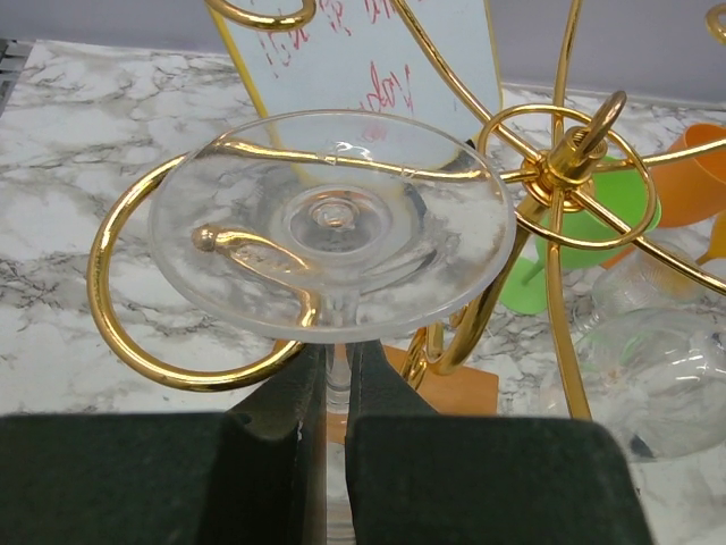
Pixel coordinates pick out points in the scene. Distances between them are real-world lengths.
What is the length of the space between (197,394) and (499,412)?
281mm

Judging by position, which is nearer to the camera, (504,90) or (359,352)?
(359,352)

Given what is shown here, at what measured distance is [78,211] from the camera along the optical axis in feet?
1.494

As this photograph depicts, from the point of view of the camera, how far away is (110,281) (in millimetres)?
425

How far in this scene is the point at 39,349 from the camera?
1.261 ft

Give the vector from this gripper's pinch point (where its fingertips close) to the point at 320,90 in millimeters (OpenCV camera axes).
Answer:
(-34, -185, 242)

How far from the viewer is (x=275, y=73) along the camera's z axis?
358mm

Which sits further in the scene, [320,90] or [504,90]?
[504,90]

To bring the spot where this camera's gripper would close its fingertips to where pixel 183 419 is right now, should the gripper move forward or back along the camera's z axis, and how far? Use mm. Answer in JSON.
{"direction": "back", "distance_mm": 116}

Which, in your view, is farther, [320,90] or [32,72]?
[32,72]

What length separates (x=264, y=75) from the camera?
1.156 ft

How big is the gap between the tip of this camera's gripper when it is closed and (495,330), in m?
0.355

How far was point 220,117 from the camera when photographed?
1.809ft

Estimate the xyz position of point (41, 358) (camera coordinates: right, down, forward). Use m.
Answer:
(-0.282, 0.069, 0.381)

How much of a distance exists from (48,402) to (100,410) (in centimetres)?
4.2

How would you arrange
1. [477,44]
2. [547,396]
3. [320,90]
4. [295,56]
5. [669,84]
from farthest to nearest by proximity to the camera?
[669,84] > [477,44] > [547,396] > [320,90] > [295,56]

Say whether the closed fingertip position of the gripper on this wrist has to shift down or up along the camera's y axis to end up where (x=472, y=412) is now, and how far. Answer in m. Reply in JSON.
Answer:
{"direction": "down", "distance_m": 0.103}

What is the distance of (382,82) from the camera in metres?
0.442

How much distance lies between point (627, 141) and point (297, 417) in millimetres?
762

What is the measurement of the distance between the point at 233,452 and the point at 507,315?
47.5cm

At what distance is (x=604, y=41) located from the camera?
0.648 metres

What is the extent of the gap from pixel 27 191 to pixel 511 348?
1.737 feet

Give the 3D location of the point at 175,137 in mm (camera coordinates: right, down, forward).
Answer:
(-227, -166, 524)

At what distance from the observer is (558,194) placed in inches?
5.52

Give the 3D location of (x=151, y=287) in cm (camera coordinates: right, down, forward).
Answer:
(-20.9, 0.9, 42.9)

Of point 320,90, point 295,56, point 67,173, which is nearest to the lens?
point 295,56

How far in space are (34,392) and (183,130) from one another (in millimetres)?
324
